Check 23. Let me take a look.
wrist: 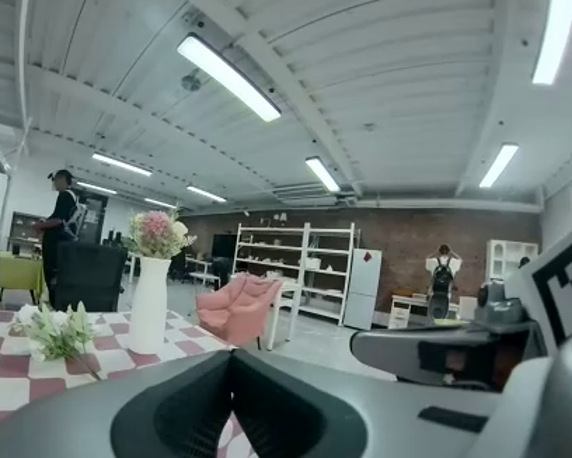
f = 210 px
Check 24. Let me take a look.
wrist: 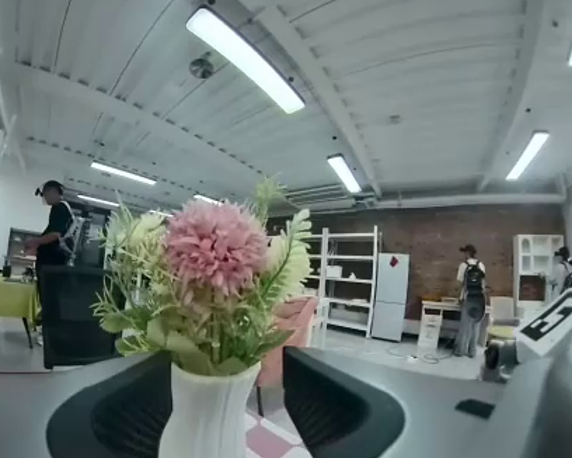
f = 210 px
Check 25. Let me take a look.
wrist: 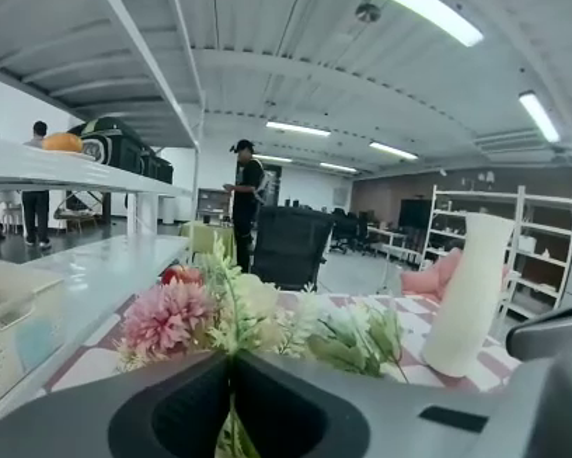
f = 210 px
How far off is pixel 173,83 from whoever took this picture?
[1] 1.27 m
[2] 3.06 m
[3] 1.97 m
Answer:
1
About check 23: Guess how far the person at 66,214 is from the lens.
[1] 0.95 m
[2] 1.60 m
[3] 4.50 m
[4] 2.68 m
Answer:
2
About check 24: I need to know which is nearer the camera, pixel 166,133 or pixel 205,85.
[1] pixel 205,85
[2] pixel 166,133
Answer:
1
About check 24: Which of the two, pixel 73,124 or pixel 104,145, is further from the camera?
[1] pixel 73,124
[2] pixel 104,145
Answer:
2
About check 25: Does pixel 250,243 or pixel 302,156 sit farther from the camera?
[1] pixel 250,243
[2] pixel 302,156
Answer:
2
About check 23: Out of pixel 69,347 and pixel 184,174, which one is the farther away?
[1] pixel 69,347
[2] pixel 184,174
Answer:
2
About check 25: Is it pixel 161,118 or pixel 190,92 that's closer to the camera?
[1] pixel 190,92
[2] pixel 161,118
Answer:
2
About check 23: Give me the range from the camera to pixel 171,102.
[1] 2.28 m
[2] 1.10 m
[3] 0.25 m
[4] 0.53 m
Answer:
1
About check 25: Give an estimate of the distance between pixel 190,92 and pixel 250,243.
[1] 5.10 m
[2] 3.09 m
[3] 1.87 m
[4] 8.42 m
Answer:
3
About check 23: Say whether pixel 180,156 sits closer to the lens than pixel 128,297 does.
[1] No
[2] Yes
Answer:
1
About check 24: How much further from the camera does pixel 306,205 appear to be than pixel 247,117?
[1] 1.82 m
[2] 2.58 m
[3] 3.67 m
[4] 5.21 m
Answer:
2
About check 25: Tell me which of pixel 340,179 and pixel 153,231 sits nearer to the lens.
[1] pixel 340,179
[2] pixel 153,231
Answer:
2
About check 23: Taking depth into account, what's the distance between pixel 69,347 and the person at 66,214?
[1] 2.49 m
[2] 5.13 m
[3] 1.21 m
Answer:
1
